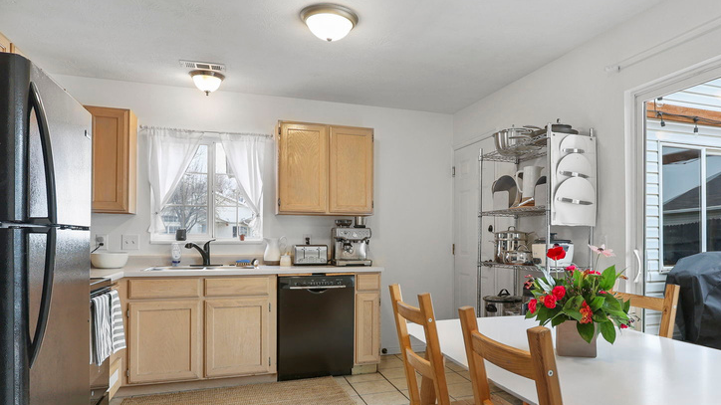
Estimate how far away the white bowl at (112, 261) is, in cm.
360.0
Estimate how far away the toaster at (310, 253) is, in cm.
454.7
